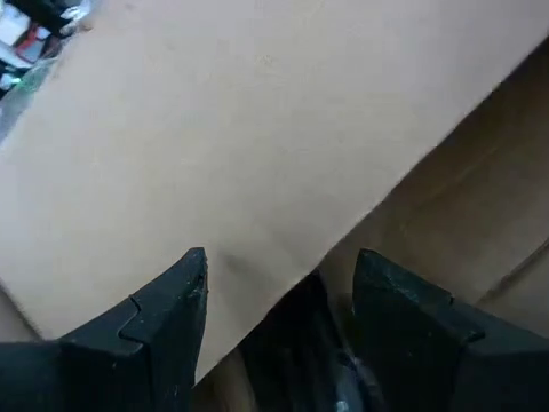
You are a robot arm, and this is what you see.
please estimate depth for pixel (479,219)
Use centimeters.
15.6 centimeters.
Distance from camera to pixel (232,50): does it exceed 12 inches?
No.
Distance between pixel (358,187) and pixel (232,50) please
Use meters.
0.059 meters.
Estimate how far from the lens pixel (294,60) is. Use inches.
4.5 inches.
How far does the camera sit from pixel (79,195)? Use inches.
5.3 inches.
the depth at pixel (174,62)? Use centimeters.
12.4 centimeters.
